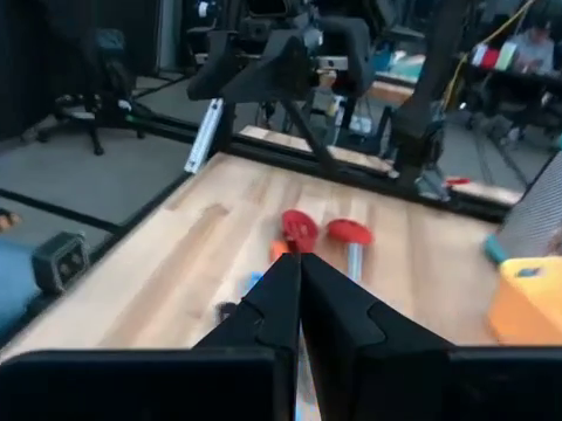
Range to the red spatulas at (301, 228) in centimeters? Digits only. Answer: 53.8
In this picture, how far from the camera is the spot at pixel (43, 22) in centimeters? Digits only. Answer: 223.6
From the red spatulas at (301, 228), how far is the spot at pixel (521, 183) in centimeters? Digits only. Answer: 297.7
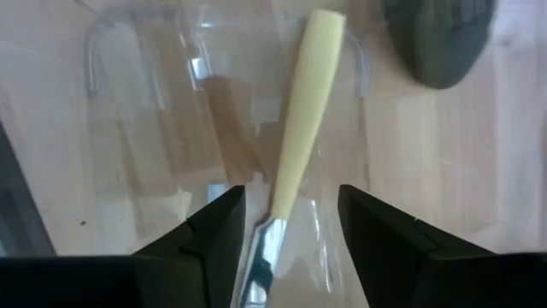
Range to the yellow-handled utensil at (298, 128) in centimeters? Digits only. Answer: 14.4
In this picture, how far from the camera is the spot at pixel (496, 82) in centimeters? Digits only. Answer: 17.5
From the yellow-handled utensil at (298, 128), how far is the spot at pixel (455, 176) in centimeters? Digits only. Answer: 11.7
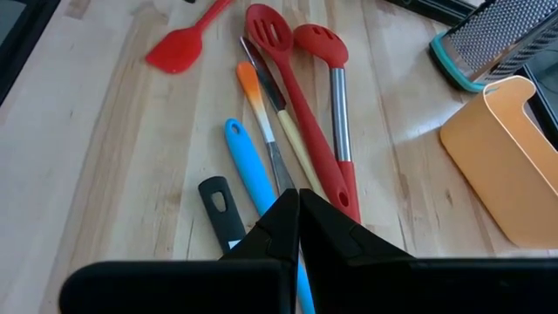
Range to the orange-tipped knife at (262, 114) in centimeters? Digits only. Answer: 29.3
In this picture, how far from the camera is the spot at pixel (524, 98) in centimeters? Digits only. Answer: 38.6
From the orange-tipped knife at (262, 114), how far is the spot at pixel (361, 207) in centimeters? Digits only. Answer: 13.8
